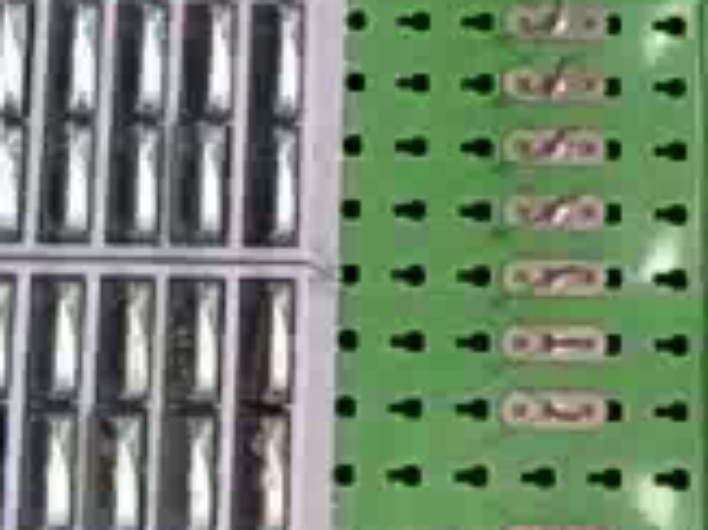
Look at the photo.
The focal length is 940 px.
Q1. For the log: distance between the point at (x=666, y=493) and the point at (x=501, y=323)?
a: 37.8 centimetres
b: 17.4 centimetres
c: 177.6 centimetres
d: 81.9 centimetres
A1. b

Q2. From where the camera stands, is the point at (x=45, y=293) or the point at (x=501, y=323) closer?
a: the point at (x=45, y=293)
b: the point at (x=501, y=323)
A2. a

Q3. Looking at this photo, is the point at (x=297, y=506) farther from the camera than the point at (x=514, y=506)?
a: Yes
b: No
A3. b

